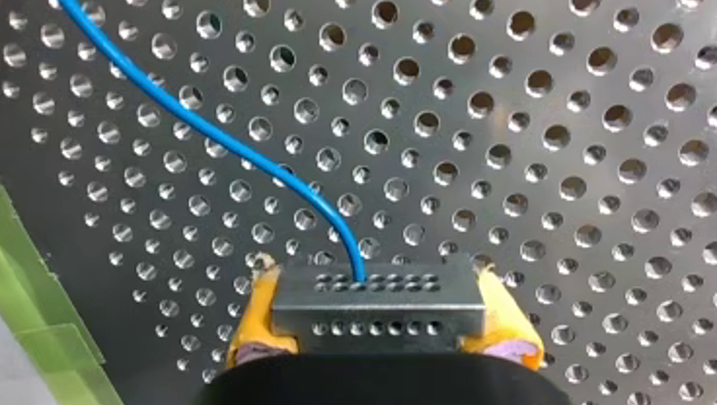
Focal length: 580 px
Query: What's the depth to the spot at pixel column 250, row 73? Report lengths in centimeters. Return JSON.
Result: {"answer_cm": 21.5}
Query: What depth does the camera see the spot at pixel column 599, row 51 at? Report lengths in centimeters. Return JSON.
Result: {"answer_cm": 19.6}
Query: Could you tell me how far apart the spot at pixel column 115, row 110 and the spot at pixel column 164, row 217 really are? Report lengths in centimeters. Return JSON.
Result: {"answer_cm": 4.8}
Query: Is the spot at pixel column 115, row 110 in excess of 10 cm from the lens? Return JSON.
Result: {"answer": true}
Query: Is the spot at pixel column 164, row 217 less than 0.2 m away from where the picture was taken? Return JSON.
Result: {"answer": false}
